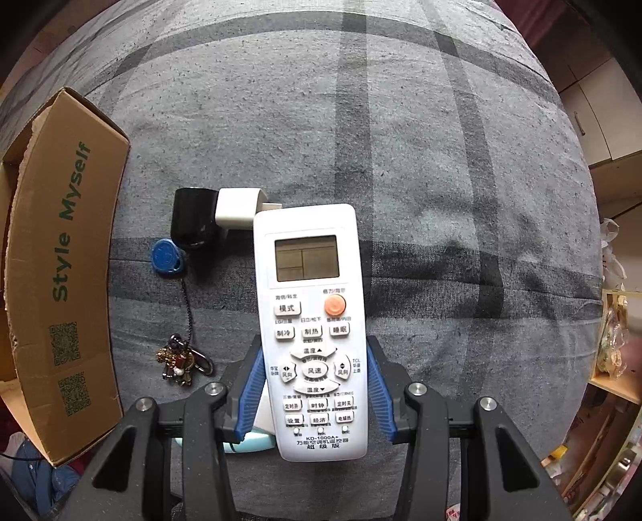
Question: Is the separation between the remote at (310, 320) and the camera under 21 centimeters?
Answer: yep

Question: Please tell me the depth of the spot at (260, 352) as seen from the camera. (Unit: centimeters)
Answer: approximately 11 centimeters

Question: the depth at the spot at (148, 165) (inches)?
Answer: approximately 7 inches

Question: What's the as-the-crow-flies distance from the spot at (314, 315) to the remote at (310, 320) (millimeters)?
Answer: approximately 3 millimeters

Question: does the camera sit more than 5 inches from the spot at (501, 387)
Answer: yep

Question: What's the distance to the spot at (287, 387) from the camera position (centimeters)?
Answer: approximately 10 centimeters

